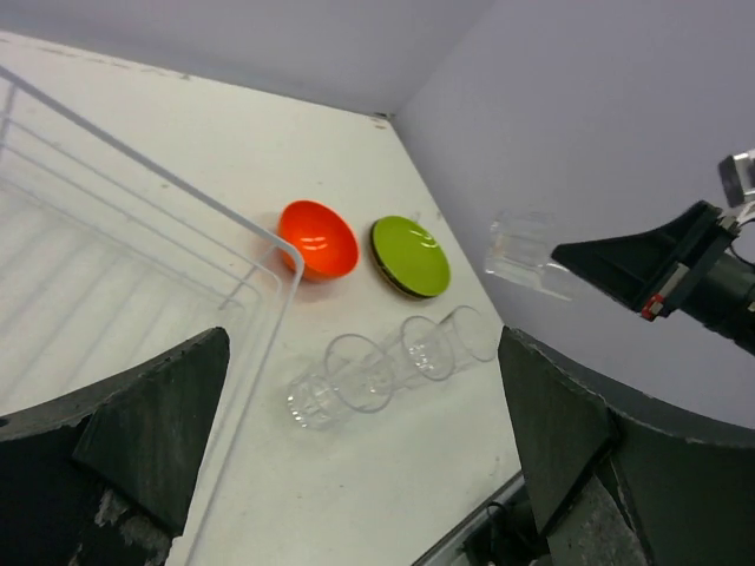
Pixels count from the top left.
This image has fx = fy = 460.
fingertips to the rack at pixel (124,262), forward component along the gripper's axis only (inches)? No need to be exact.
around 10 inches
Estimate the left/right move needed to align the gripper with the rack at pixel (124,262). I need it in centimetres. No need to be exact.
25 centimetres to the left
